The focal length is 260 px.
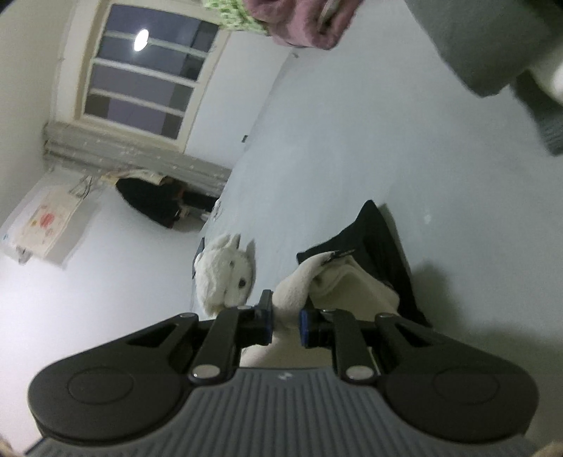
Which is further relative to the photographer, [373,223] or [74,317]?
[74,317]

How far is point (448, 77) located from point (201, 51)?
2.460m

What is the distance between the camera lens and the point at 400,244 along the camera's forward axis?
0.222 meters

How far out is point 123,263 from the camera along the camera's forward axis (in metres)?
2.056

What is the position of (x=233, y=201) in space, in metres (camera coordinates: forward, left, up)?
(1.142, 0.224, 0.140)

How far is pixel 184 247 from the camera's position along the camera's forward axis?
2542mm

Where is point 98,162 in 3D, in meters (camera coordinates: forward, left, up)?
(2.224, 1.994, 0.769)

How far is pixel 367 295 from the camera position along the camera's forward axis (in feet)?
0.484

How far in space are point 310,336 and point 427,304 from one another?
13.2cm

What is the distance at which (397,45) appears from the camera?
285 millimetres

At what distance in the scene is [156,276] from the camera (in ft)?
7.094

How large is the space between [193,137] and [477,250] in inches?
104.26

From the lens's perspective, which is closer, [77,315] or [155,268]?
[77,315]

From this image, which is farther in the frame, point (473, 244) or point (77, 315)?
point (77, 315)

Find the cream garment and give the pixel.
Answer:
[337, 284]

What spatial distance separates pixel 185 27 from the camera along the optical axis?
169.4 cm

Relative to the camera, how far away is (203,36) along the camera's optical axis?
1790 mm

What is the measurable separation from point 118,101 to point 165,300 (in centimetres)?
207.8
